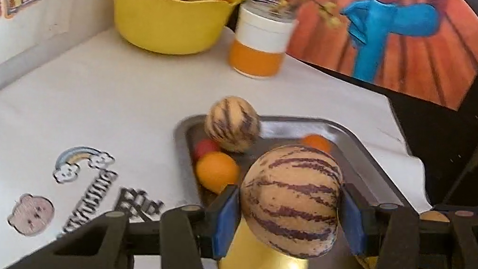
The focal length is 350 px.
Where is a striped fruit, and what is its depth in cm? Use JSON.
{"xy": [290, 188], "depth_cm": 13.8}
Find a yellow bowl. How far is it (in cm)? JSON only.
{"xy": [157, 25], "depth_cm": 41.5}
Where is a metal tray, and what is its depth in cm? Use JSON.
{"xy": [337, 268], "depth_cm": 24.6}
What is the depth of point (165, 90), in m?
0.395
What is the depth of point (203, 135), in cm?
33.9
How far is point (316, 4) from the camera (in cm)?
78.6
